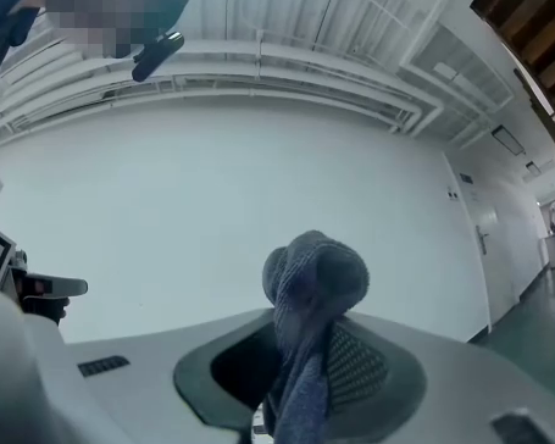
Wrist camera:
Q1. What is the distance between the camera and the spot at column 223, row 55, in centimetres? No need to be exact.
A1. Approximately 109 centimetres.

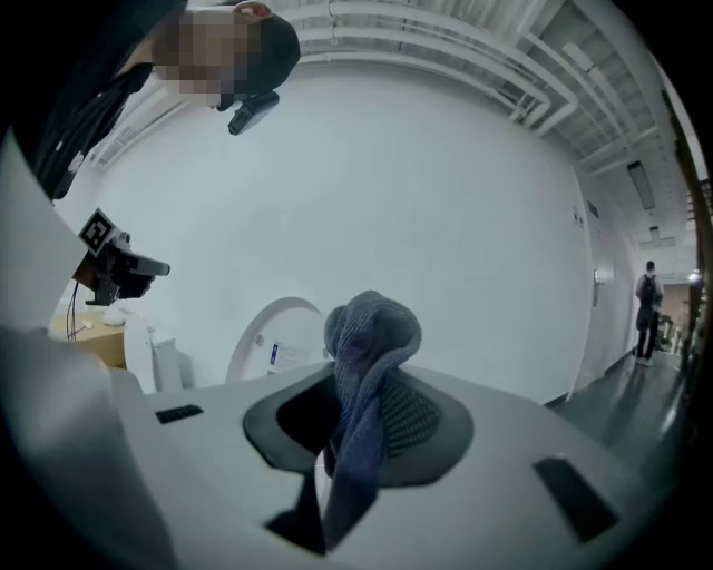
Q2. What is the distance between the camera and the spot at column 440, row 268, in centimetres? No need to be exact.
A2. Approximately 64 centimetres.

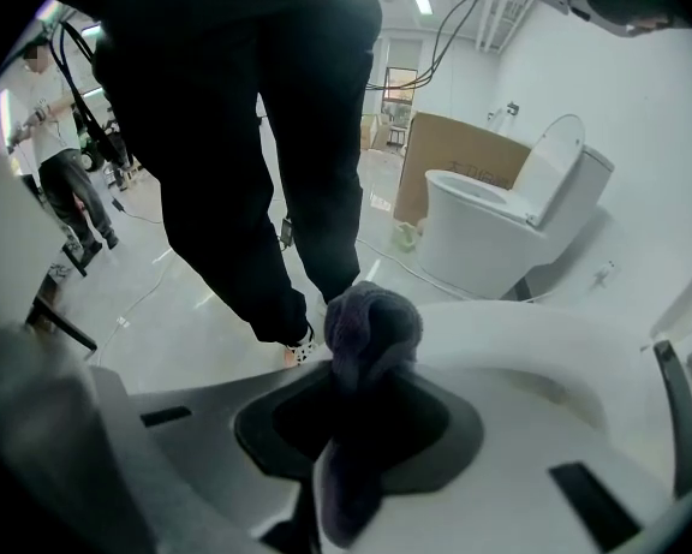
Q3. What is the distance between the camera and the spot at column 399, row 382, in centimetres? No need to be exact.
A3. Approximately 8 centimetres.

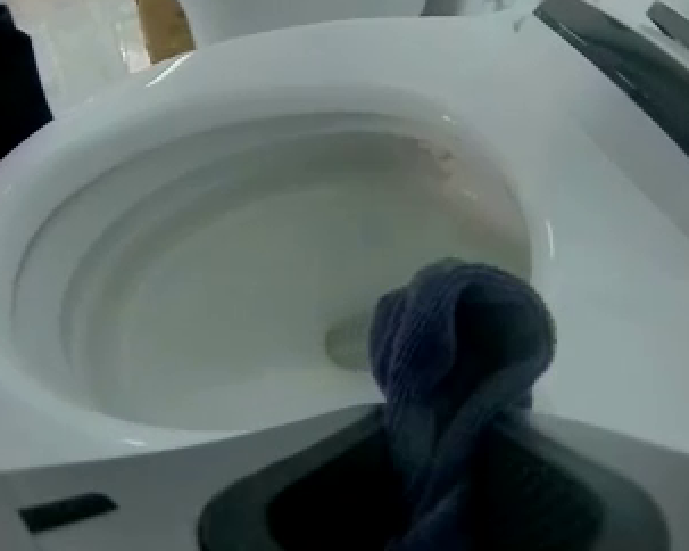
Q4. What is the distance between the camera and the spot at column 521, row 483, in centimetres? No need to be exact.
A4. Approximately 7 centimetres.

